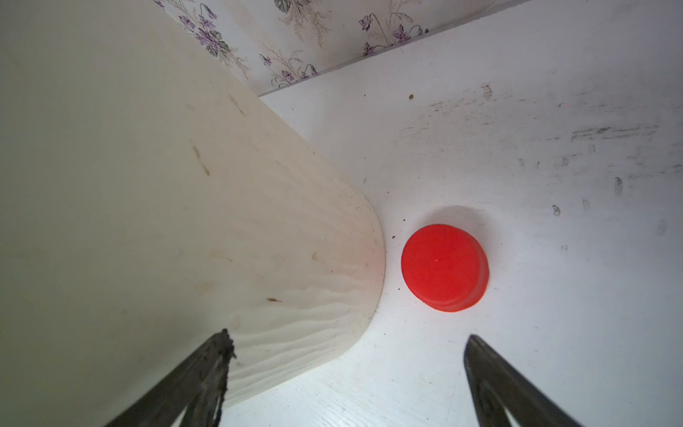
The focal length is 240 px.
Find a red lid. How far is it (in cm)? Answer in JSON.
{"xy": [444, 264], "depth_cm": 19.7}
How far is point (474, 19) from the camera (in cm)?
28.6
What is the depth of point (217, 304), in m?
0.101
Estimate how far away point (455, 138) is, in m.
0.253
